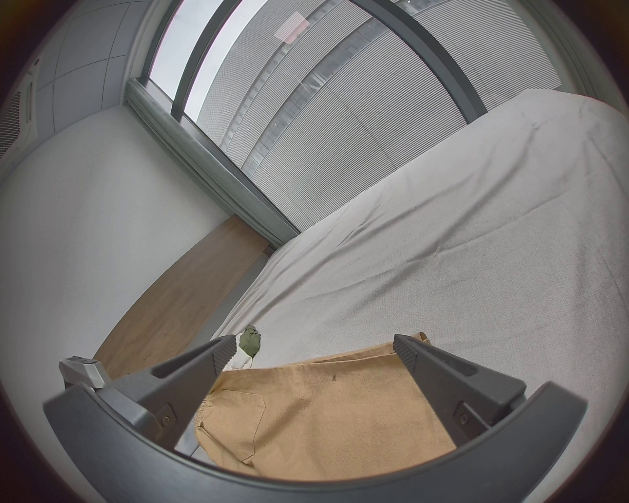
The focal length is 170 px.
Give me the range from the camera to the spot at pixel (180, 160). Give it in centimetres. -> about 107.9 cm
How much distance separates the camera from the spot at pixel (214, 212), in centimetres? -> about 124.4 cm
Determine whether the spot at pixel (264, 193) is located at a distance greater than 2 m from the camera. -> nope
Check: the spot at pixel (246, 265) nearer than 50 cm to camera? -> nope
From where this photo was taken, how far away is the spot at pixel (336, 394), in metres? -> about 0.180 m
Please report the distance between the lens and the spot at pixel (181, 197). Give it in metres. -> about 1.087 m
